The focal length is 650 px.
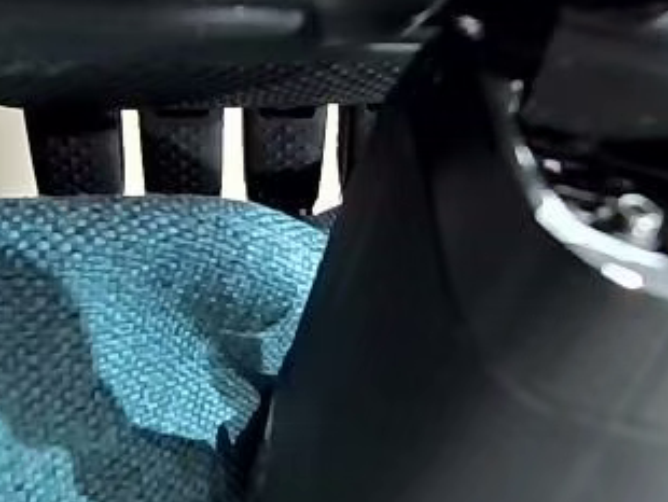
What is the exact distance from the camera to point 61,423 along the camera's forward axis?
89mm

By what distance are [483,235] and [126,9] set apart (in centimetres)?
4.2

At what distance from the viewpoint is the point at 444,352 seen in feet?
0.247

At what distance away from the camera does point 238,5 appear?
0.197ft

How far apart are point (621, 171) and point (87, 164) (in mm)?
72

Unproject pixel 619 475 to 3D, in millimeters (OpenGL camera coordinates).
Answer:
(31, -24, -81)

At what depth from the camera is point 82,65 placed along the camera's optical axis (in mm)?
69

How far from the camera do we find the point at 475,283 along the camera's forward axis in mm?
72

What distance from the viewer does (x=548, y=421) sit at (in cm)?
7.5

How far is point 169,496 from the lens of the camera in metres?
0.094

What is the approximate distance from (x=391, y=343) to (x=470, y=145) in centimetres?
2.7

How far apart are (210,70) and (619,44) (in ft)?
0.142

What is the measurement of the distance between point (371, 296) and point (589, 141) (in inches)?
1.17

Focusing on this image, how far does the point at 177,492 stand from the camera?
0.309ft

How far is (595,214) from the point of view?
7.1 centimetres

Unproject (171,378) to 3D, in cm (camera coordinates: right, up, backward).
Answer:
(-2.3, -1.8, -9.3)

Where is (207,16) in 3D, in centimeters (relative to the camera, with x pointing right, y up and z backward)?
(-1.2, 2.3, -6.1)

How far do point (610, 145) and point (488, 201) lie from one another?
0.015m
